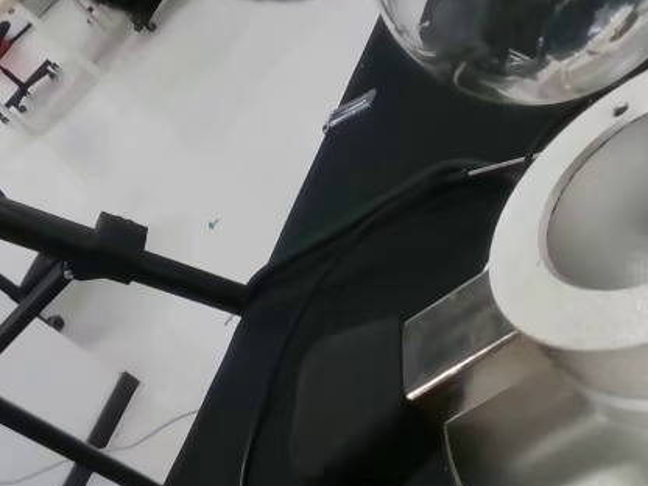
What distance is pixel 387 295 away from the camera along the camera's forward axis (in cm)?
45.3

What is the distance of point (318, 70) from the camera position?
114.64 inches

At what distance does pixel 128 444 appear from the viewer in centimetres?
209.8

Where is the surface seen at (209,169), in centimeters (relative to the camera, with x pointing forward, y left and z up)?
(299.6, 36.0, 23.4)

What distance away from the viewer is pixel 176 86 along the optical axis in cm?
397.2

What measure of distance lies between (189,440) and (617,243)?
1.149 ft

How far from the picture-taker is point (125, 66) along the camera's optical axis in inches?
193.27

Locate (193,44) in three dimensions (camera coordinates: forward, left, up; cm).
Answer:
(425.3, 58.1, 89.1)

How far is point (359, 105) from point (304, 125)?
6.741 ft

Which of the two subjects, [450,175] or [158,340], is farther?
[158,340]

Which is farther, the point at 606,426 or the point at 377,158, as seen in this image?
the point at 377,158

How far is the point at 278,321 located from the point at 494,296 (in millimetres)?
333

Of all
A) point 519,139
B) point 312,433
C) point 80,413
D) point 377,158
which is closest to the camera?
point 312,433

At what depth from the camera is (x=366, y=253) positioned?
49.5 centimetres

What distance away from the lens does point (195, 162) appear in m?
3.129

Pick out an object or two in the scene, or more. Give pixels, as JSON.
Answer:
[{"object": "black cable", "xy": [309, 296]}]

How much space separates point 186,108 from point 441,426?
3.545m

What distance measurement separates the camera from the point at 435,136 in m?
0.531
